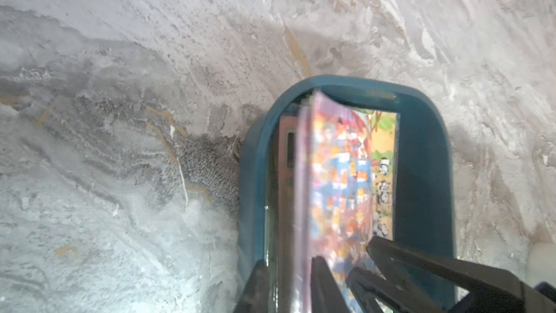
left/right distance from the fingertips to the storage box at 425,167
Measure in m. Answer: 0.11 m to the right
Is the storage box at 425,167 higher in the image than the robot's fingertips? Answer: yes
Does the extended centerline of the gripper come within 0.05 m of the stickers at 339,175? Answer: yes
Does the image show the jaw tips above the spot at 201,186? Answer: no
